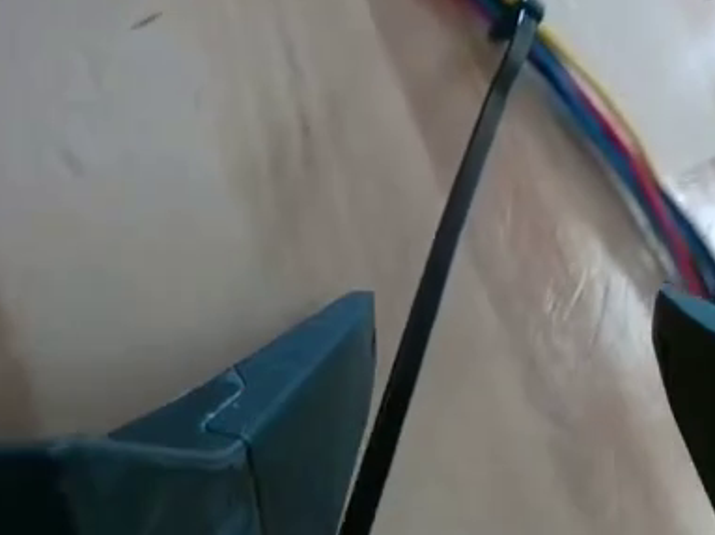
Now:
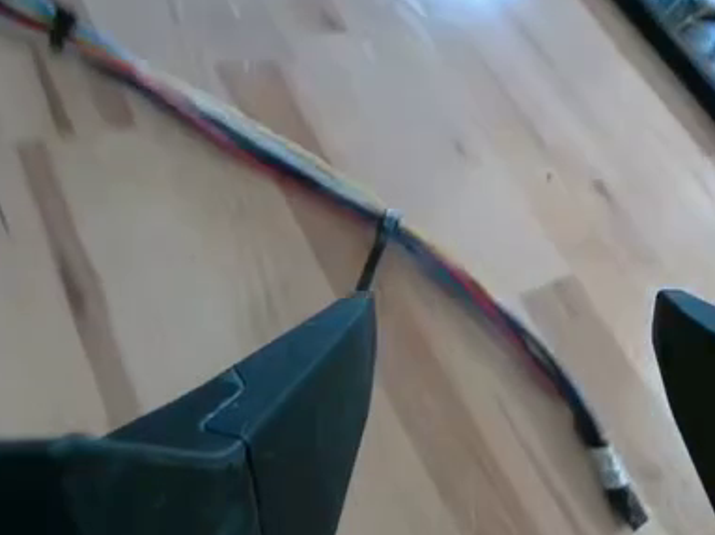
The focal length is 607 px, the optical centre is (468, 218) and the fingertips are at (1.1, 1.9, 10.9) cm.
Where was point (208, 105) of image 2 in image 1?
out of view
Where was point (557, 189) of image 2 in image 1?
out of view
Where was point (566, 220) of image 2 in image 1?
out of view
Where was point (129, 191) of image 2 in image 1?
out of view
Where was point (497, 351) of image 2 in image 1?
[643, 249]
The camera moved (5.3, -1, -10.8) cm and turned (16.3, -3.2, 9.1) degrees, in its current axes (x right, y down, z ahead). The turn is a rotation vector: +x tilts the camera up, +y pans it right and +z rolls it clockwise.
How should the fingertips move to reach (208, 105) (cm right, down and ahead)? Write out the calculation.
In image 1: out of view, so can't triangulate
Depth by eye ≈ 26.8 cm
Right of the camera ≈ -11.6 cm
Down from the camera ≈ -5.1 cm
Offset = (right, down, depth) - fingertips = (-11.6, -5.1, 26.8) - (1.1, 1.9, 10.9) = (-12.7, -7.0, 15.9) cm
Between the fingers? no
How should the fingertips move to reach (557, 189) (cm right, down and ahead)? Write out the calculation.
In image 1: out of view, so can't triangulate
Depth by eye ≈ 36.0 cm
Right of the camera = (x - centre x) × depth / focal length = (557 - 468) × 36.0 / 607 = 5.3 cm
Down from the camera = (y - centre y) × depth / focal length = (189 - 218) × 36.0 / 607 = -1.7 cm
Offset = (right, down, depth) - fingertips = (5.3, -1.7, 36.0) - (1.1, 1.9, 10.9) = (4.2, -3.6, 25.1) cm
Between the fingers? no
